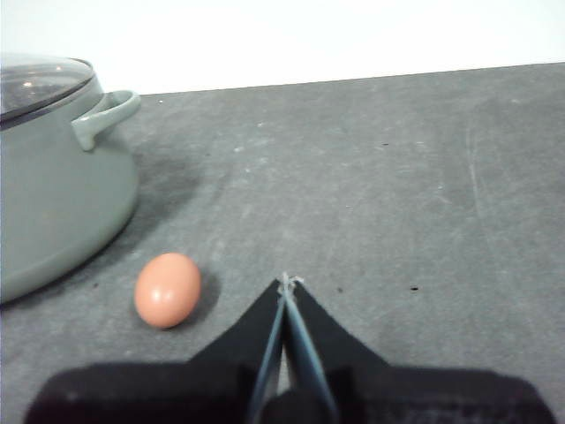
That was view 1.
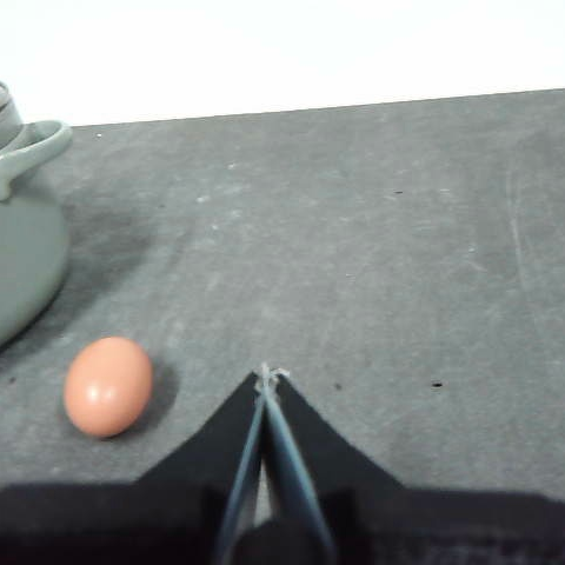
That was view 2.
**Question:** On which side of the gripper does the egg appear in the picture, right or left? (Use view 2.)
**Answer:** left

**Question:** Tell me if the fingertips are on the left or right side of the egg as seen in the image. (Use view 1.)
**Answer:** right

